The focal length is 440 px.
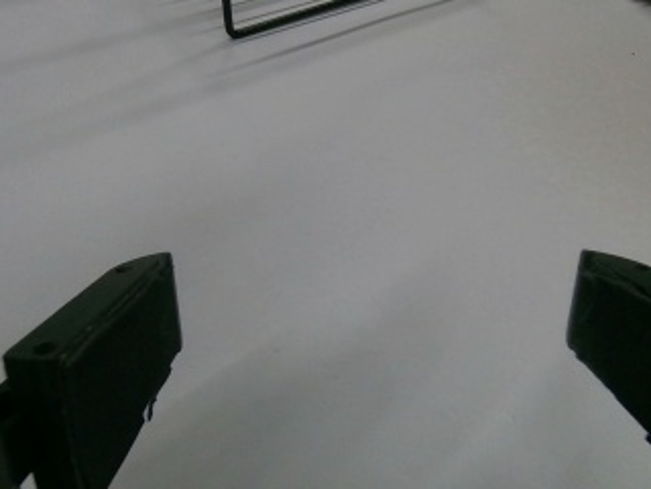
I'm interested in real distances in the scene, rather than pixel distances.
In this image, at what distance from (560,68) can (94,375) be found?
28.2 centimetres

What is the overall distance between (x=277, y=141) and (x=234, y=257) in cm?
6.4

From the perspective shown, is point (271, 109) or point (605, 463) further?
point (271, 109)

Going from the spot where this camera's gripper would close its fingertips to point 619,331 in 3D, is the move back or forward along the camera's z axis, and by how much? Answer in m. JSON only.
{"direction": "back", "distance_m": 0.035}

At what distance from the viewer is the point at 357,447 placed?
121 mm

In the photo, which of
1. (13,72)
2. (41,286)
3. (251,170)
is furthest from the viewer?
(13,72)

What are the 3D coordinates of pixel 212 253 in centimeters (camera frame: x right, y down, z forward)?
(-4.0, 0.3, 15.5)

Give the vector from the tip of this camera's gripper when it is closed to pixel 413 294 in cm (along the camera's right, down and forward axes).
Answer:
(2.0, 1.0, 3.9)

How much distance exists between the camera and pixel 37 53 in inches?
8.50

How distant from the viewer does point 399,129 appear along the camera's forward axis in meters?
0.206

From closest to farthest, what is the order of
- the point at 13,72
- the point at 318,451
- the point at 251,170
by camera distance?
1. the point at 318,451
2. the point at 251,170
3. the point at 13,72

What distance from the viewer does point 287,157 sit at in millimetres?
188

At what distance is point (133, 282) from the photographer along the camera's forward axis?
0.256 feet

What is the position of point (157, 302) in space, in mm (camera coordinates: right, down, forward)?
(-31, 11, 83)

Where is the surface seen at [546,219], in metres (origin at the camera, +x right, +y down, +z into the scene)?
(0.091, -0.010, 0.180)

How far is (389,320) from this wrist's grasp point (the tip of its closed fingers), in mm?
38

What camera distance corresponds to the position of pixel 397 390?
5.18 inches

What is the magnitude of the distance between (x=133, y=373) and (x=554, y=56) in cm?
28.7

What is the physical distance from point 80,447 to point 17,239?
4.70 inches

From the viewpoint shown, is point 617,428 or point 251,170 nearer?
point 617,428

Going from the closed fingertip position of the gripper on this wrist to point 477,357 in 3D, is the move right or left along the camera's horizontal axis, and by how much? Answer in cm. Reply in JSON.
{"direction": "right", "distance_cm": 3.8}

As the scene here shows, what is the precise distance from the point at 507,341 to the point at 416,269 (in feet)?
0.126

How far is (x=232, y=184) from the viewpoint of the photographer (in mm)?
176

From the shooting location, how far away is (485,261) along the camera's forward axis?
0.164 m

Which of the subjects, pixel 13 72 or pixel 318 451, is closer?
pixel 318 451

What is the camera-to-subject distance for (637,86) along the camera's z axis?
0.250 m

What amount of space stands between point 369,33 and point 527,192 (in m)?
0.137
